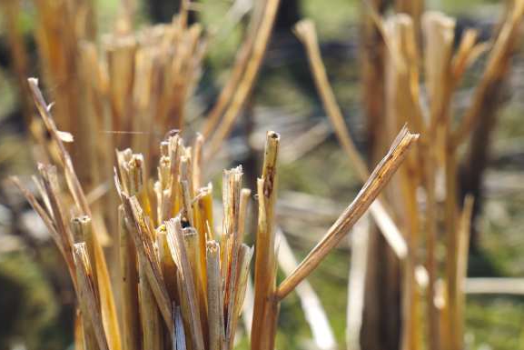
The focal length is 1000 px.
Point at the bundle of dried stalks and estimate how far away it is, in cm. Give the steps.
Position in the image: (178, 245)
Edge pixels: (61, 254), (341, 237)
Size in pixels = sqrt((341 - 61)^2 + (254 - 237)^2) = 281 px
True size ≈ 7.5 cm
Depth = focal length * true size / size in pixels = 1000 * 7.5 / 281 = 26.7 cm
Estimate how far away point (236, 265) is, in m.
0.262
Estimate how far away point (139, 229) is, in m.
0.255
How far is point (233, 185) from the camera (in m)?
0.260
